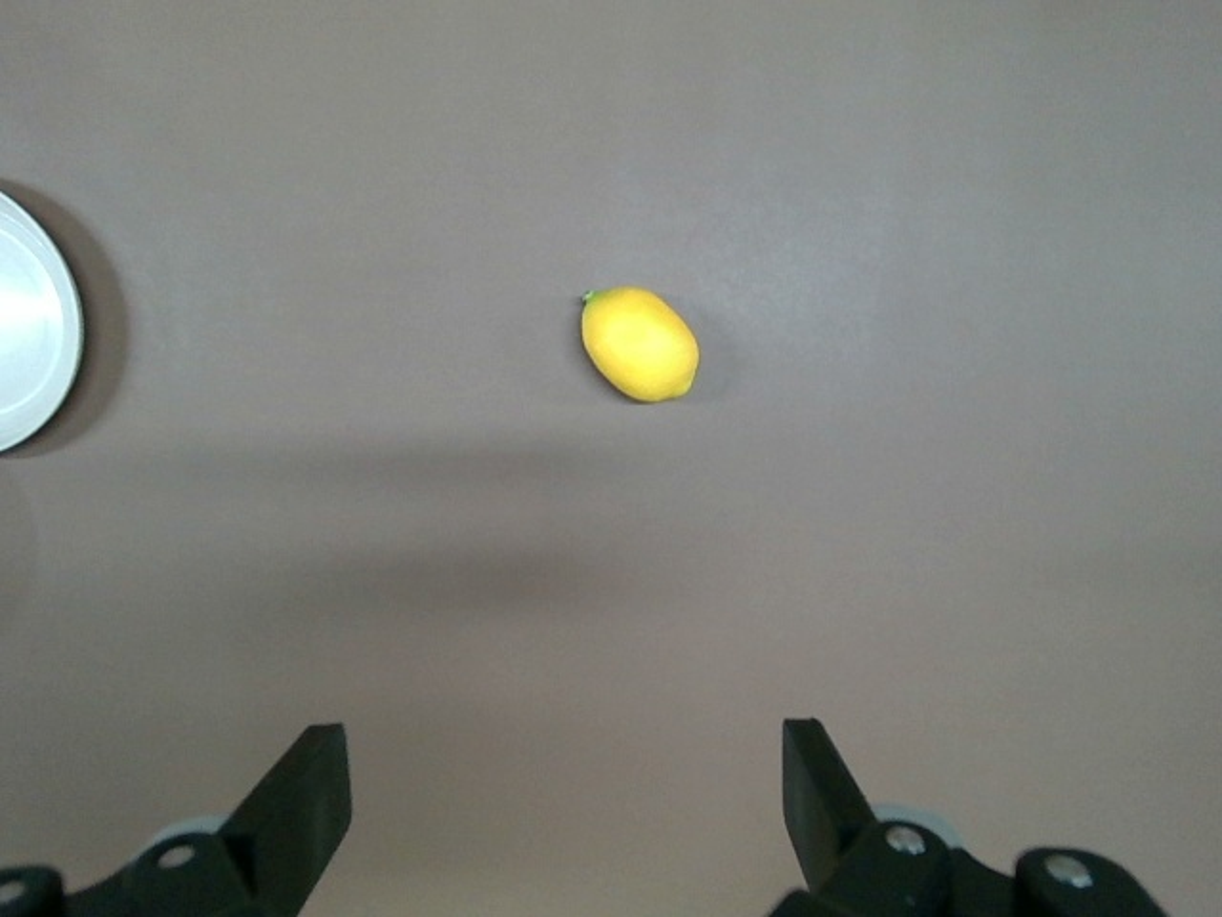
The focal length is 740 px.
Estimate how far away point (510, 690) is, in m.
0.56
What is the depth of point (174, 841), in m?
0.10
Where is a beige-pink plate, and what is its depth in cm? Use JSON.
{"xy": [29, 316], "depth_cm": 51.1}
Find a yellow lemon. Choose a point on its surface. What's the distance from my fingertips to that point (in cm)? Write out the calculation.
Where the fingertips would meet: at (566, 730), depth ≈ 16.4 cm
Yellow lemon: at (640, 344), depth ≈ 47.2 cm
Forward = object depth - fingertip depth = 47.2 - 16.4 = 30.8 cm
Right of the fingertips ≈ 2.7 cm
Down from the fingertips ≈ -13.4 cm
Straight-line distance = sqrt(forward^2 + right^2 + down^2) = sqrt(30.8^2 + 2.7^2 + (-13.4)^2) = 33.7 cm
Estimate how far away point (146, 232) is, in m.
0.51
